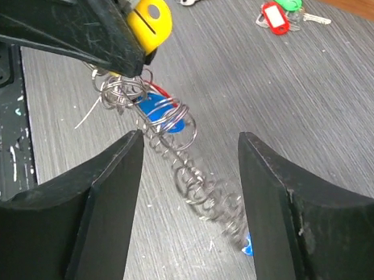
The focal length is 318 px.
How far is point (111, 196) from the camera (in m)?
0.09
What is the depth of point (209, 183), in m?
0.33
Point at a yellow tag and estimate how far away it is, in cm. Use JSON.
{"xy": [149, 20], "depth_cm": 12.3}
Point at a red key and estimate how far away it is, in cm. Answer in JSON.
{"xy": [273, 18], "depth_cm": 38.5}
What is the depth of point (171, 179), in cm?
34.4
